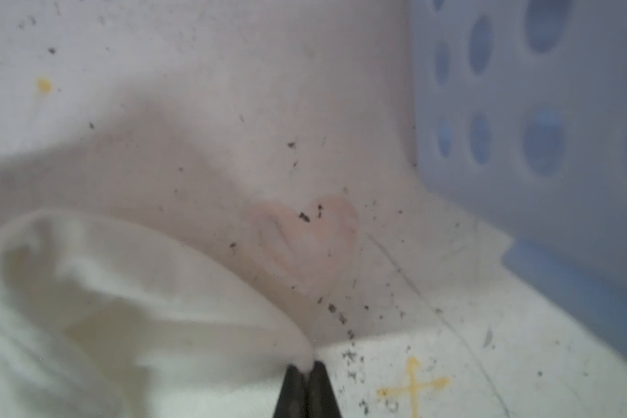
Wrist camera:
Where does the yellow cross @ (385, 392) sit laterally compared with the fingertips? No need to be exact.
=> Right 30 mm.
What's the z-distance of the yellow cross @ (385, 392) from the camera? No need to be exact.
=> Roughly 112 mm.
